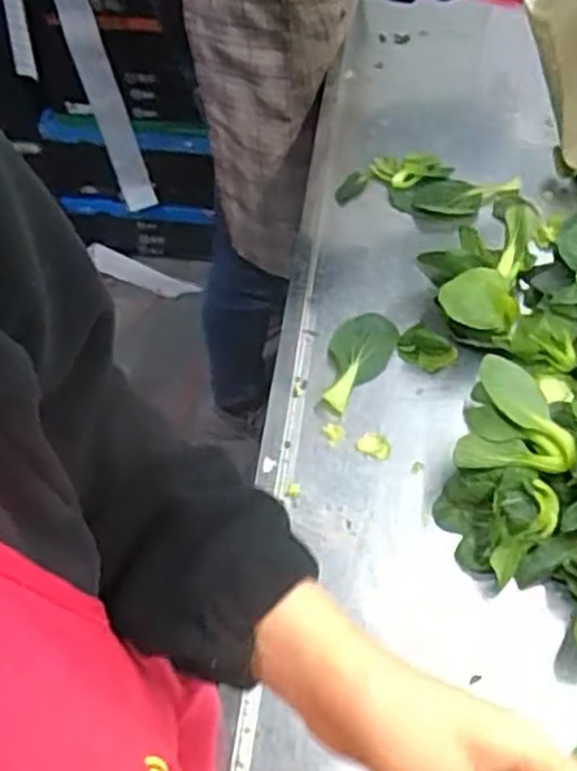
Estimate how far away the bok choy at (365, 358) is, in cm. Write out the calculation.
Endpoints: (395, 325), (321, 402)
Actual size ≈ 9.7 cm
Apparent size = √((395 - 321)² + (402 - 325)²) = 107 px
Focal length ≈ 810 px
Distance from the camera = focal length · actual size / apparent size = 810 · 9.7 / 107 = 73.4 cm
